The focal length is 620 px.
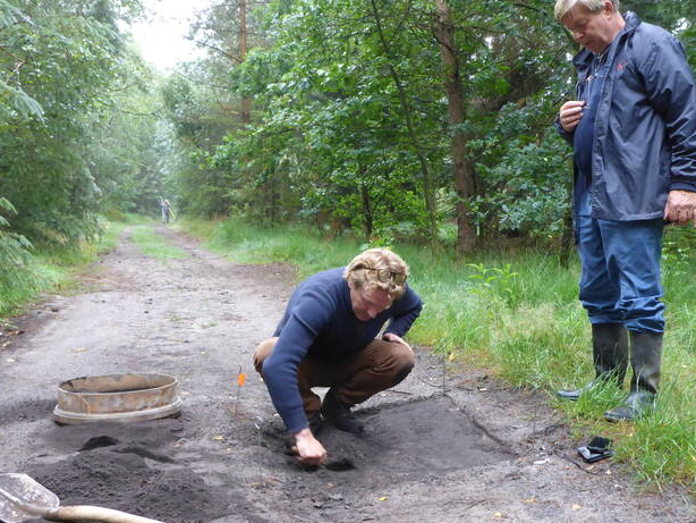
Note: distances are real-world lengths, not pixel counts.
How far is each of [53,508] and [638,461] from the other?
2625 millimetres

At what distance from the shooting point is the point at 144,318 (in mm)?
7846

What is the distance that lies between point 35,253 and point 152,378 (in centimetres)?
957

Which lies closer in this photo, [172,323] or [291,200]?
[172,323]

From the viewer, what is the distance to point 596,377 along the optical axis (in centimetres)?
369

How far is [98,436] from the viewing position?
344cm

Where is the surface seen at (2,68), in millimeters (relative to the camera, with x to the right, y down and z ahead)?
(-5130, -2857, 9568)

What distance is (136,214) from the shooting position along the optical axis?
174 ft

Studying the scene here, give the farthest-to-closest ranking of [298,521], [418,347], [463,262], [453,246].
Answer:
[453,246] → [463,262] → [418,347] → [298,521]

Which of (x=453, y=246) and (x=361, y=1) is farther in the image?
(x=453, y=246)

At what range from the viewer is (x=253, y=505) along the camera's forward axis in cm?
277

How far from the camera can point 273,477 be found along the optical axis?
3.14 m

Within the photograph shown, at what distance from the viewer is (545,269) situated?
6794 millimetres

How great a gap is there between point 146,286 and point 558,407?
888cm

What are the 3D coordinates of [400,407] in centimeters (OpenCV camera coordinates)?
(37, 103, 430)

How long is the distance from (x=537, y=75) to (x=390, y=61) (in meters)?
2.21

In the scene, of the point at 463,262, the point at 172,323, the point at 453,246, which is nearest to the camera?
the point at 172,323

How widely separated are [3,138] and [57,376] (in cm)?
758

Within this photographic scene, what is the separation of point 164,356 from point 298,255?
7.90m

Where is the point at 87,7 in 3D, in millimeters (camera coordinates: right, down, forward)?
(-5420, -5287, 13415)

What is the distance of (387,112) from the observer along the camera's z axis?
9107 mm

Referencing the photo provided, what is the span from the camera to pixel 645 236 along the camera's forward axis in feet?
10.1

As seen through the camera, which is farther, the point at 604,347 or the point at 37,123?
the point at 37,123
